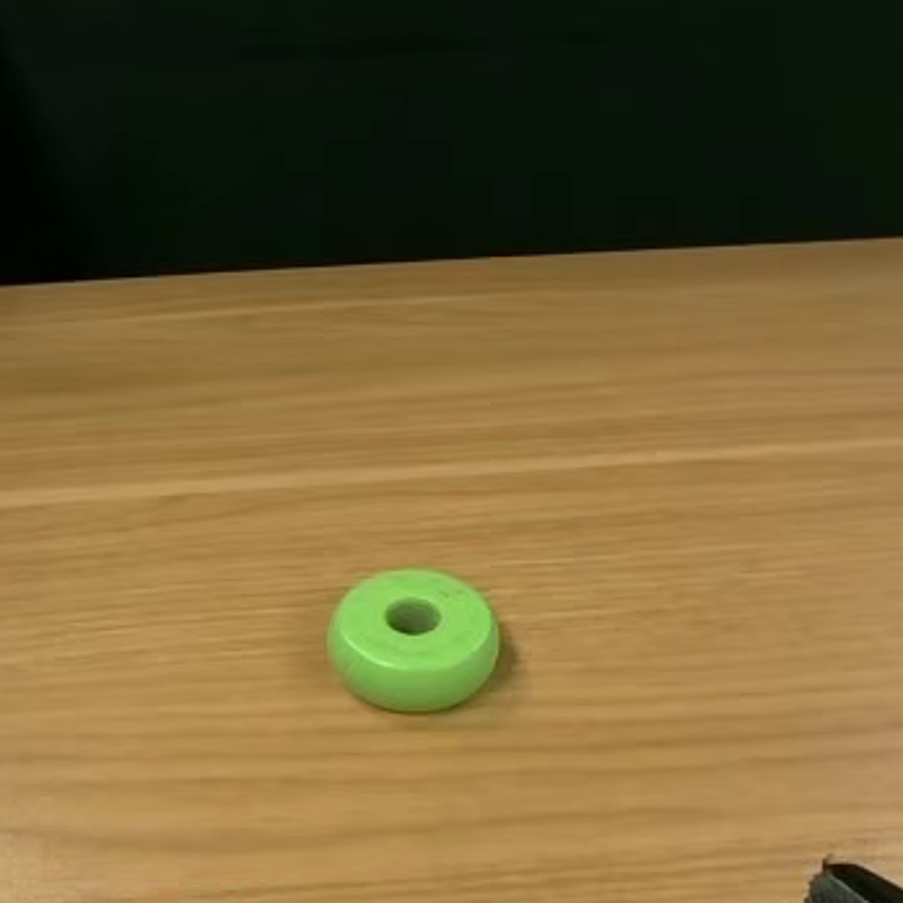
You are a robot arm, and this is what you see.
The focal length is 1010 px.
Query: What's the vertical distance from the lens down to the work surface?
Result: The lens's height over the work surface is 226 mm.
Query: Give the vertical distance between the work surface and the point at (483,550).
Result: Relative to the work surface, the height of the point at (483,550) is 0 mm.
